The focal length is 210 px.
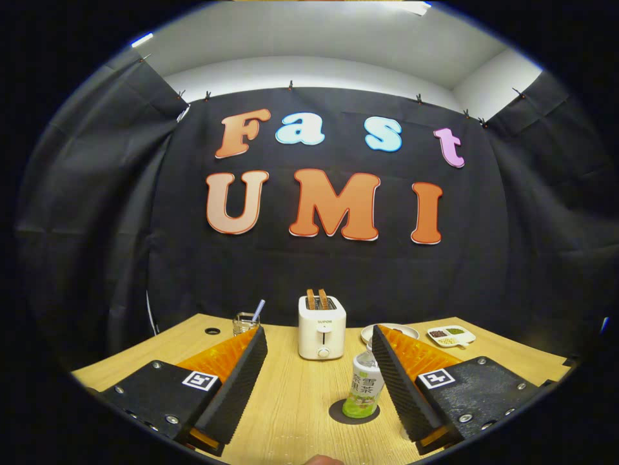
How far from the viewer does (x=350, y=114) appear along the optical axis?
0.899 metres

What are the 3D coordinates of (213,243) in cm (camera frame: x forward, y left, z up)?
(80.9, 39.8, -4.7)

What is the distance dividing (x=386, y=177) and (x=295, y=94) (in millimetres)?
763

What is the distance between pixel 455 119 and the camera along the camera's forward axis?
925 mm

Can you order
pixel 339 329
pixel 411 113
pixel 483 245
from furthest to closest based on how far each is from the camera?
1. pixel 411 113
2. pixel 483 245
3. pixel 339 329

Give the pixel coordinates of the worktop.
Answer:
[289,400]

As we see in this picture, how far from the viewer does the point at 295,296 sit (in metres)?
0.760

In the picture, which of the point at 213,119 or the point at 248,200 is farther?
the point at 213,119

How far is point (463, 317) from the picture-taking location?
728mm

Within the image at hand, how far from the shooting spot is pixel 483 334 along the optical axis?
44.6 centimetres

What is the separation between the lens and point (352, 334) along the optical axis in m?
0.580

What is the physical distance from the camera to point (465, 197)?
0.817 meters

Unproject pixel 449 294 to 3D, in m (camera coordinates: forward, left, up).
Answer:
(0.748, -0.618, -0.308)

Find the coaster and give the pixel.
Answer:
(338, 414)

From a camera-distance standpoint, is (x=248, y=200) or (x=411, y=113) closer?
(x=248, y=200)

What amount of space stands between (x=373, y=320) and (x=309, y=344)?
0.405 metres

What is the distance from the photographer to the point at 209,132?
0.910 meters

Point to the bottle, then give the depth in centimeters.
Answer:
[365,387], 21.2 centimeters

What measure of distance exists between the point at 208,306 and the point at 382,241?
0.782 metres

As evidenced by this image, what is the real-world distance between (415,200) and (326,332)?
0.692 meters
